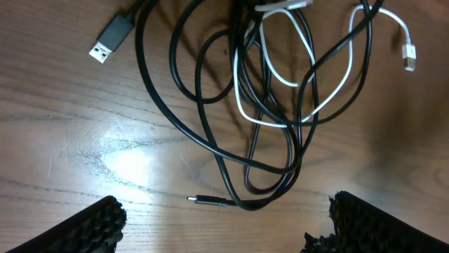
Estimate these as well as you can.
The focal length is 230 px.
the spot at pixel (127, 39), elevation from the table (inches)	0.0
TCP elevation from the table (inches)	5.3
